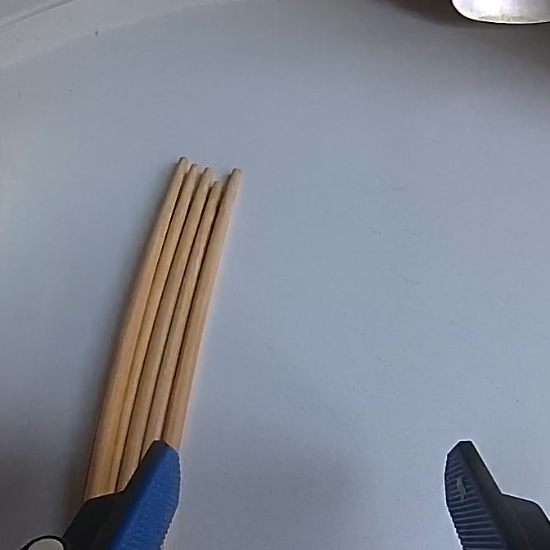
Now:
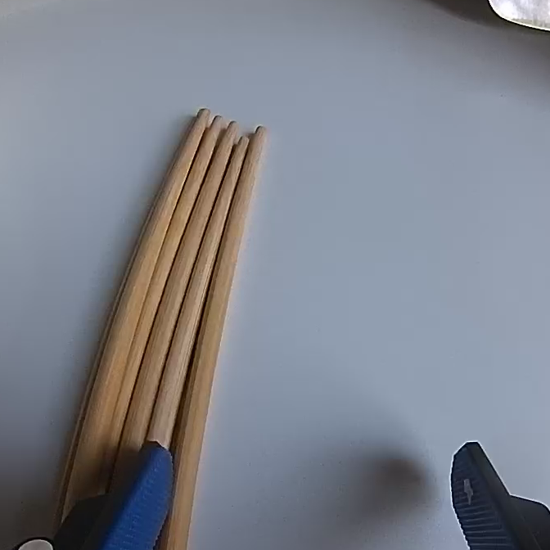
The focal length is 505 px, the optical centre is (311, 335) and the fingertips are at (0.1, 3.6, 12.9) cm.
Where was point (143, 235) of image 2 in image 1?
[134, 282]
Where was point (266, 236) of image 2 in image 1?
[236, 272]
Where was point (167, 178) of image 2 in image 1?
[153, 225]
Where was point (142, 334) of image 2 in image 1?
[136, 365]
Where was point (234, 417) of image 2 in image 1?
[215, 434]
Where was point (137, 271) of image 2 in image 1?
[130, 312]
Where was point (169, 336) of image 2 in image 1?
[156, 368]
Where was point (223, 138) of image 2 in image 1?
[199, 183]
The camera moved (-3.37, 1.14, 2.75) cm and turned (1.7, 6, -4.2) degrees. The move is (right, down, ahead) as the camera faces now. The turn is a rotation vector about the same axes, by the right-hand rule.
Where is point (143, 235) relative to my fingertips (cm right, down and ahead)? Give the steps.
In image 1: (134, 282)
Lens distortion: small
Corrected for the turn = (134, 282) rotated by (-1.7, -6, 4.2) degrees = (77, 280)
Shift in x = 77 − 143 = -66 px
Pixels from centre = 77 − 311 = -234 px
Depth = (focal length × move right − pixels from centre × move ahead) / shift = (505 × (-3.37) − (-234) × 2.75) / (-66) = (-1701.85 − (-643.5)) / (-66) = -1058.35 / (-66) = 16.0 cm
Right of the camera ≈ -5.7 cm
Down from the camera ≈ -3.4 cm
From the fingertips = (right, down, depth) − fingertips = (-5.7, -3.4, 16.0) − (0.1, 3.6, 12.9) = (-5.8, -7.0, 3.1) cm
Between the fingers? no
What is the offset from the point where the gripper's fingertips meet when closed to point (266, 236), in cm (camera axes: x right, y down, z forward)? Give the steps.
In image 1: (236, 272)
Lens distortion: small
Corrected for the turn = (236, 272) rotated by (-1.7, -6, 4.2) degrees = (186, 279)
Shift in x = 186 − 266 = -80 px
Pixels from centre = 186 − 311 = -125 px
Depth = (focal length × move right − pixels from centre × move ahead) / shift = (505 × (-3.37) − (-125) × 2.75) / (-80) = (-1701.85 − (-343.75)) / (-80) = -1358.1 / (-80) = 17.0 cm
Right of the camera = (x − centre x) × depth / focal length = (266 − 311) × 17.0 / 505 = -1.5 cm
Down from the camera = (y − centre y) × depth / focal length = (236 − 335) × 17.0 / 505 = -3.3 cm
From the fingertips = (right, down, depth) − fingertips = (-1.5, -3.3, 17.0) − (0.1, 3.6, 12.9) = (-1.6, -6.9, 4.1) cm
Between the fingers? no
